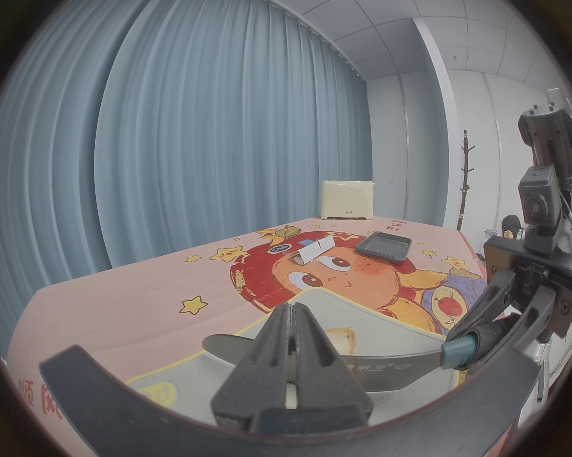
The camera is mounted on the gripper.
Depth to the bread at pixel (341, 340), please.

0.115 meters

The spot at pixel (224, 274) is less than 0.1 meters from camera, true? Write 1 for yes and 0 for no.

0

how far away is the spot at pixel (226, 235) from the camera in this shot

0.932 meters

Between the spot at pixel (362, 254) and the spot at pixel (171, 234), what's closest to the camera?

The spot at pixel (362, 254)

